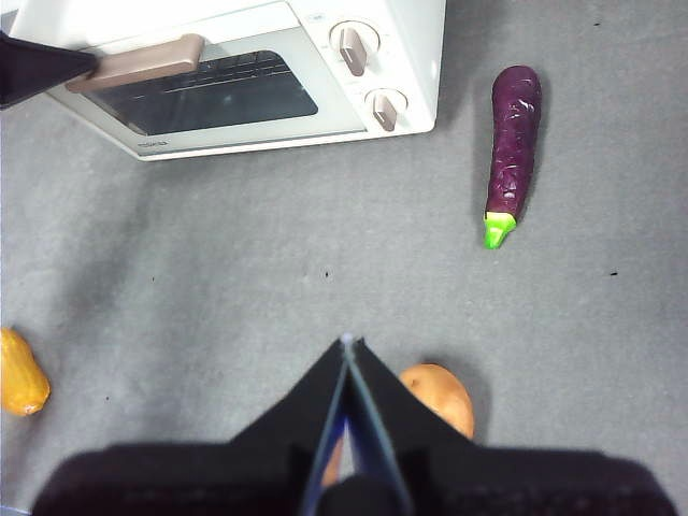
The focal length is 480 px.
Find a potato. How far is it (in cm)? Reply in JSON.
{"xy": [441, 397], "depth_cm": 35.3}
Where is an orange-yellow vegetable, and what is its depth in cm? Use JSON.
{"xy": [19, 374], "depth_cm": 53.6}
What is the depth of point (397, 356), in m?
0.427
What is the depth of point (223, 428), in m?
0.464
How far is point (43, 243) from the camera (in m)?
0.645
